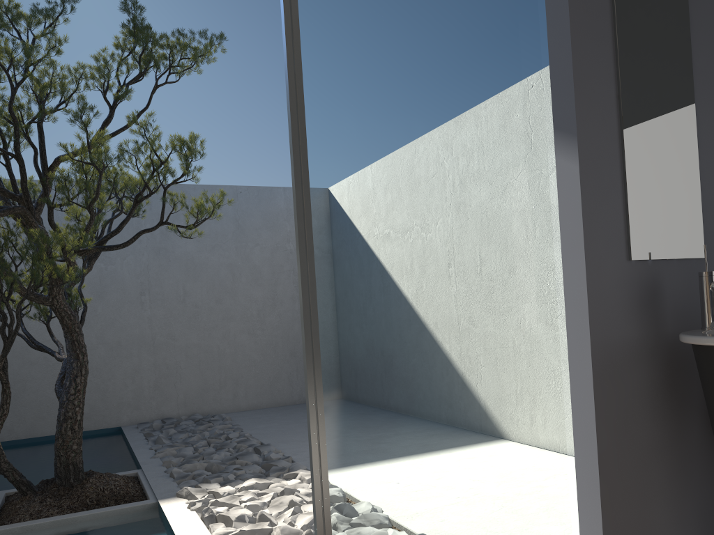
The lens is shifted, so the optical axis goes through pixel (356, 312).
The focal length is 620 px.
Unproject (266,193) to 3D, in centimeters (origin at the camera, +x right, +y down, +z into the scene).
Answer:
(-114, -148, 769)

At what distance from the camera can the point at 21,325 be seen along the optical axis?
445 cm

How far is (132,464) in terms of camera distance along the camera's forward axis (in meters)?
5.16

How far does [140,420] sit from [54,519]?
11.1 ft

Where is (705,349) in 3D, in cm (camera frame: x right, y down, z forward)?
(97, 10, 172)

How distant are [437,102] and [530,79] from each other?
375mm

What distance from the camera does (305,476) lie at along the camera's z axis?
4.11 m

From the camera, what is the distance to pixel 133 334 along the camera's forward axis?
23.0 feet

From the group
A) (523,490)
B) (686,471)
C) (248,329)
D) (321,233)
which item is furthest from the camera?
(248,329)

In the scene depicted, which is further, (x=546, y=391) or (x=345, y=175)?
(x=546, y=391)

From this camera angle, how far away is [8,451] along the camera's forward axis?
6141 millimetres

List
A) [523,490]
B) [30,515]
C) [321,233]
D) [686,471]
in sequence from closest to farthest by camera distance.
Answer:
[321,233], [523,490], [686,471], [30,515]

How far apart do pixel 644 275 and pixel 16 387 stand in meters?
6.43

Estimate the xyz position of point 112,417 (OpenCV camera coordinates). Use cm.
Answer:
(-273, 118, 688)

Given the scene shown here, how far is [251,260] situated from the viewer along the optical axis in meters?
7.59

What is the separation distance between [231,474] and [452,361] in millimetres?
2908

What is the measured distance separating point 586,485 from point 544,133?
1.14 metres

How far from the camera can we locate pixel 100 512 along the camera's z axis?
3761mm

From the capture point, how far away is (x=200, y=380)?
729 centimetres

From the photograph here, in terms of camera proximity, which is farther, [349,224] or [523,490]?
[523,490]

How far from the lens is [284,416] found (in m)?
6.90

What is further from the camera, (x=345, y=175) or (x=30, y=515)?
(x=30, y=515)

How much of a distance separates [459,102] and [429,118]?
0.12m
